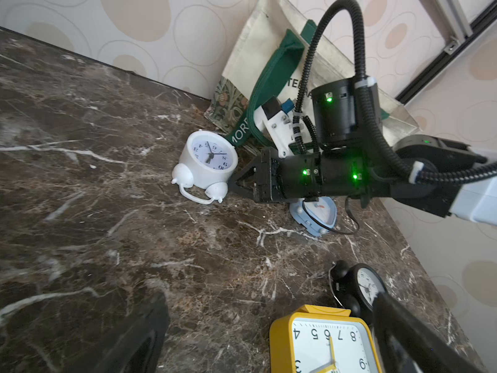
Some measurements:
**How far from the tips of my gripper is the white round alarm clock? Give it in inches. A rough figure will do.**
11 inches, roughly.

